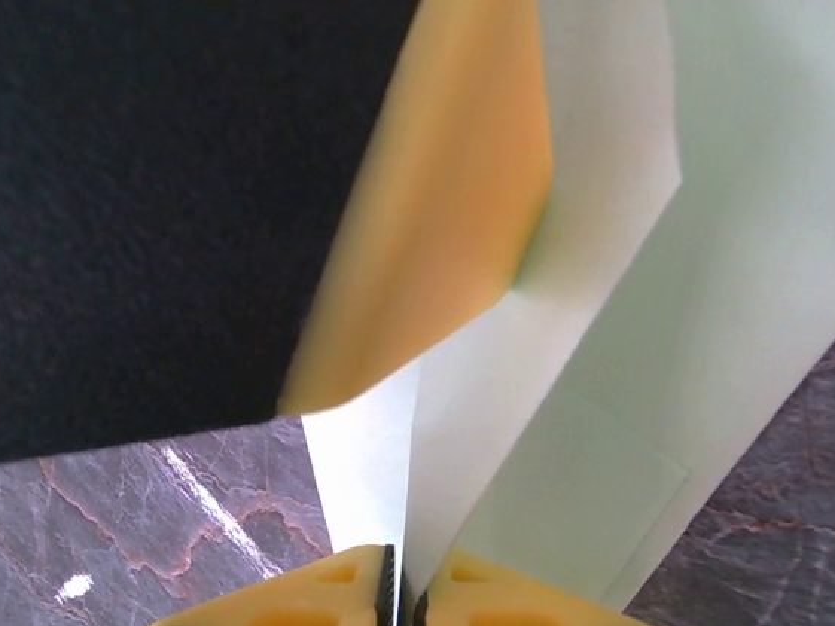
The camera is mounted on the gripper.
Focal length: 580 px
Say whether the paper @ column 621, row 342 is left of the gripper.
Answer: no
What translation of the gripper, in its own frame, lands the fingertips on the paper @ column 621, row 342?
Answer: 32 mm right, then 36 mm up, then 10 mm forward
